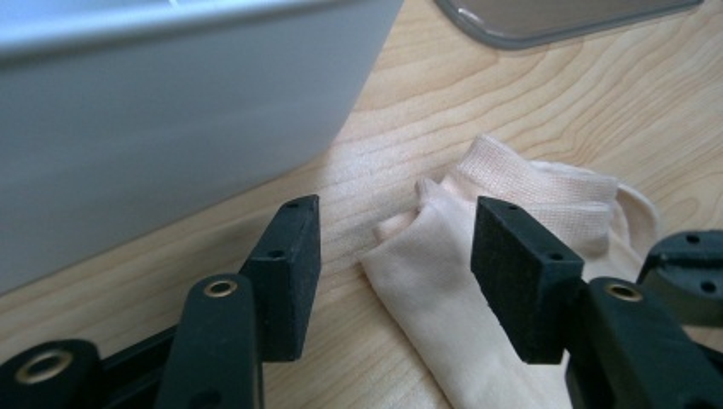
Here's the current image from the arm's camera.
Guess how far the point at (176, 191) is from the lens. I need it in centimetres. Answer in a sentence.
From the lens, the point at (176, 191) is about 9.7 centimetres away.

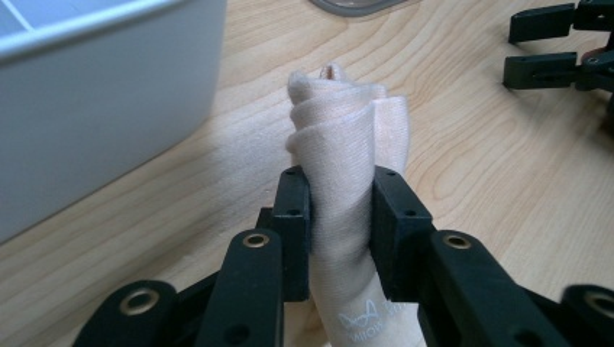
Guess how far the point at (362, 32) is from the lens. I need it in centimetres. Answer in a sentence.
From the lens, the point at (362, 32) is about 21.3 centimetres away.

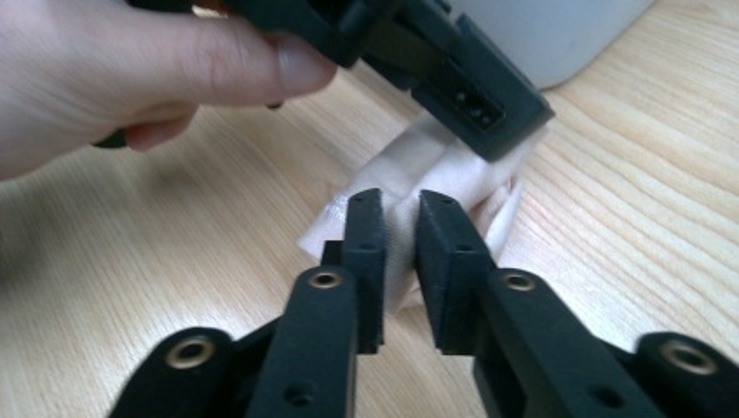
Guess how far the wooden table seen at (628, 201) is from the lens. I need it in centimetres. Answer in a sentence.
From the lens, the wooden table seen at (628, 201) is about 14.8 centimetres away.

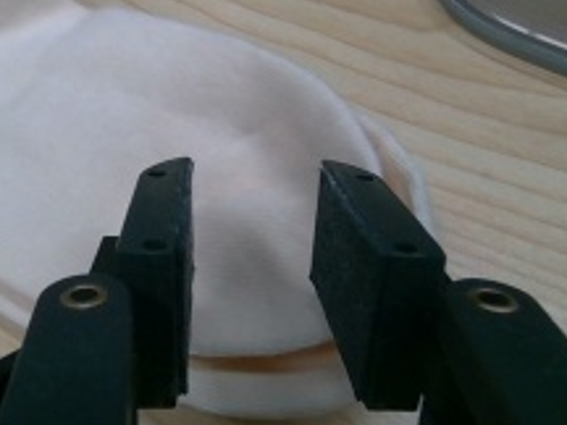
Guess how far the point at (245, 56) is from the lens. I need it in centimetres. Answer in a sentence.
From the lens, the point at (245, 56) is about 11.5 centimetres away.

